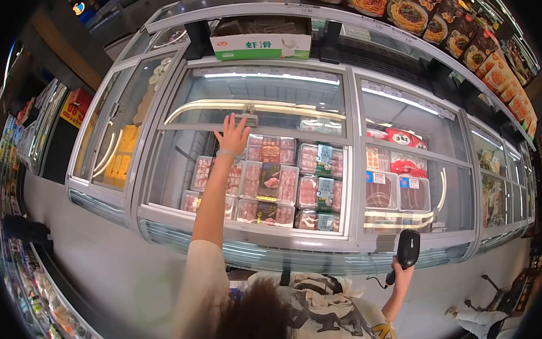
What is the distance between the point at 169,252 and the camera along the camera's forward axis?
619 mm

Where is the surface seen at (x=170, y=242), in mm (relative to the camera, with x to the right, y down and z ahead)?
(-368, 261, 578)

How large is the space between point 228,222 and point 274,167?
0.34m

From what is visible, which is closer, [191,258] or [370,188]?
[191,258]

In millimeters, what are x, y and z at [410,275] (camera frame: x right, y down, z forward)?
(351, 265, 319)

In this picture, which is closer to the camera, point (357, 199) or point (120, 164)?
point (357, 199)

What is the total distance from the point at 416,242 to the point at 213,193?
20.11 inches

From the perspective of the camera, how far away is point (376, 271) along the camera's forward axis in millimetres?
545

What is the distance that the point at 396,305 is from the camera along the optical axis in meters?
0.29

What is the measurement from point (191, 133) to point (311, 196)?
0.62 metres

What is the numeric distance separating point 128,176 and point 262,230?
21.06 inches

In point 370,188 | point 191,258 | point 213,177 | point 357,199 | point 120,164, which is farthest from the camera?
point 120,164

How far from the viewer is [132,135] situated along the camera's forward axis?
3.579 feet

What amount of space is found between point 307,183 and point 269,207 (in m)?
0.19

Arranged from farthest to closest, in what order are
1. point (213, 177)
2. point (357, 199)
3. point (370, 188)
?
point (370, 188) → point (357, 199) → point (213, 177)

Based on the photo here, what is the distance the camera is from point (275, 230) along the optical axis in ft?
1.70

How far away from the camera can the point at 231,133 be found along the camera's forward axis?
49.9 cm

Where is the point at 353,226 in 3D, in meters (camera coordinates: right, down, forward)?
(0.237, 0.164, 0.488)

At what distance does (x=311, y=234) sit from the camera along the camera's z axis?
507 mm

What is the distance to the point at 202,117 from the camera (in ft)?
2.92

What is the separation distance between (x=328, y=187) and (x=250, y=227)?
423 millimetres

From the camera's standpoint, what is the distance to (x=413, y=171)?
804 mm
